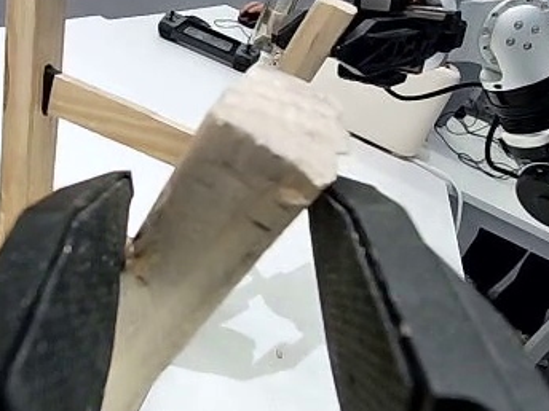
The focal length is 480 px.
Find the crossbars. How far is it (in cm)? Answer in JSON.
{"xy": [118, 115], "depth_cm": 21.3}
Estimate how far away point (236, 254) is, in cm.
10.1
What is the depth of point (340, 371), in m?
0.079
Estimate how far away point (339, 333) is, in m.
0.081
